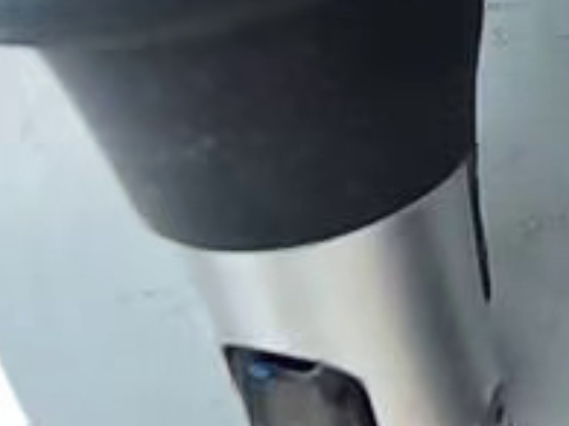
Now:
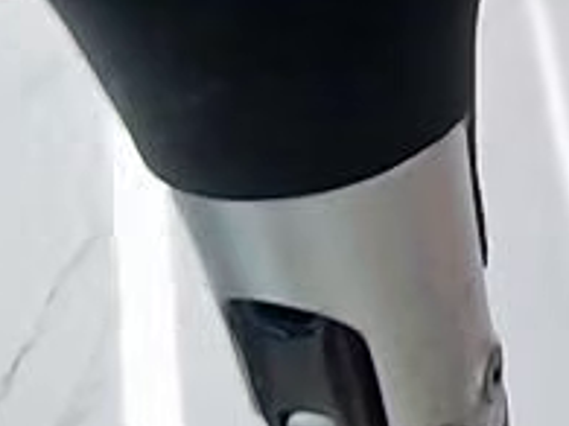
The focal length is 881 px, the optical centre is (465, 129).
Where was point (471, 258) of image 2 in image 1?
on the gripper
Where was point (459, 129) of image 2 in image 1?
on the gripper
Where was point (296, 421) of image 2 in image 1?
on the gripper
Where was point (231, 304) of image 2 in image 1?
on the gripper
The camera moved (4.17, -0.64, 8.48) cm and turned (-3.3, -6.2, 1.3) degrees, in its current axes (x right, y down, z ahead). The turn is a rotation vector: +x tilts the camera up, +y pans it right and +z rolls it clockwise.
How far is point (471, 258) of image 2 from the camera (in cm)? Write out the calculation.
Same point in image 1: it moves with the camera, so can't triangulate
Depth ≈ 7.6 cm
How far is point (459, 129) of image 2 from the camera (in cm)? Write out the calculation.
Same point in image 1: it moves with the camera, so can't triangulate
Depth ≈ 7.0 cm
